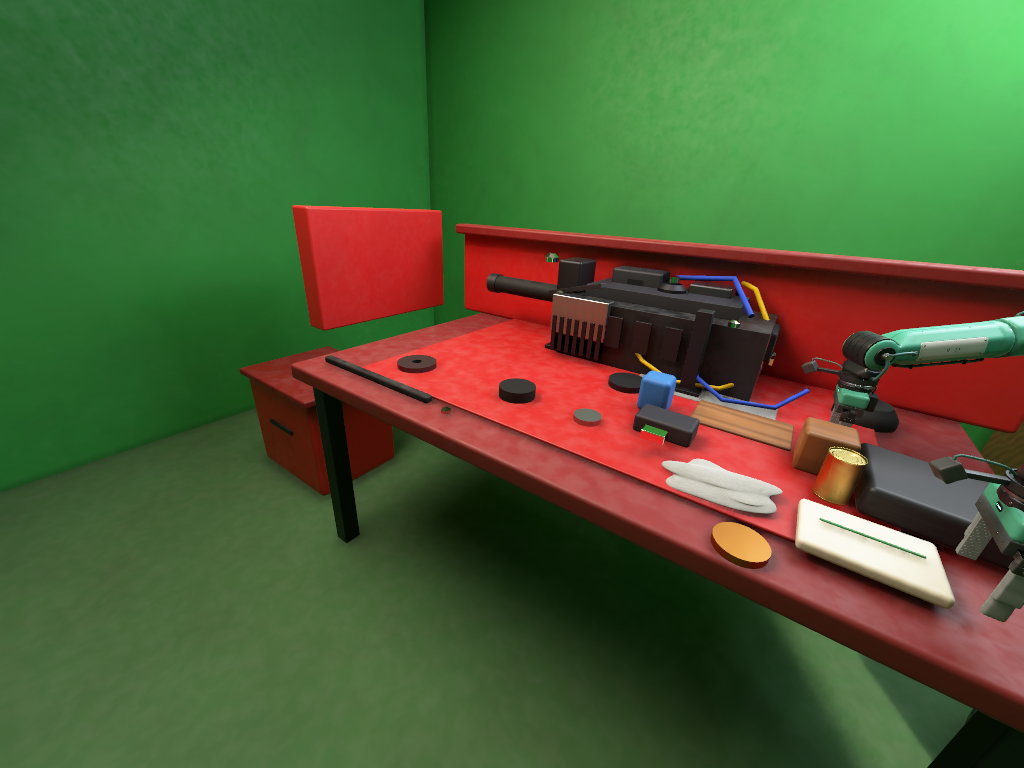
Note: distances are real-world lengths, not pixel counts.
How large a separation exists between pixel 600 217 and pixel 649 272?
3.971ft

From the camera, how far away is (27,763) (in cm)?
91.0

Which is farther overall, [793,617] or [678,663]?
[678,663]

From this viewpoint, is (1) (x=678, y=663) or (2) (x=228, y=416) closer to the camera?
(1) (x=678, y=663)

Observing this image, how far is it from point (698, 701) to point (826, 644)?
1.659ft

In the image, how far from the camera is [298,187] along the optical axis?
2.33m

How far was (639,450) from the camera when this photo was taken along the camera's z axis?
874mm

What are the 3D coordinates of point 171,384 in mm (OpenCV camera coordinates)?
(-1762, 3, 2082)

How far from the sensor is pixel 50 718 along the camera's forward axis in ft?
3.24

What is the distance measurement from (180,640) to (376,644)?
567mm

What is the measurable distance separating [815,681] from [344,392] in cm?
157.2

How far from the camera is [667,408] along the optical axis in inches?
40.35

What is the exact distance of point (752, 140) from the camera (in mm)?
1888

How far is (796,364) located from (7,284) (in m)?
2.89

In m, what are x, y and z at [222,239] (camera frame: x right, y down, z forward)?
(-1.506, -0.752, 2.093)

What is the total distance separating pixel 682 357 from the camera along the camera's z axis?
46.98 inches

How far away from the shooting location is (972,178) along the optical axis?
5.064 ft

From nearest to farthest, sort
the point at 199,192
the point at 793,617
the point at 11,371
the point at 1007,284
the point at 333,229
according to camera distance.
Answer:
the point at 793,617 → the point at 1007,284 → the point at 333,229 → the point at 11,371 → the point at 199,192

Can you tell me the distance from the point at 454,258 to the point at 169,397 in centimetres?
200.4

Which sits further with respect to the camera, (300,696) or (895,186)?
(895,186)

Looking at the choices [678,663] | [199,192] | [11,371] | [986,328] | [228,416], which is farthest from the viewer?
[228,416]

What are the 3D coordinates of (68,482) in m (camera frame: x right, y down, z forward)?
(-1.954, 0.434, 1.773)

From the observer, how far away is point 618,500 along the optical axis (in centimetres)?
73.7
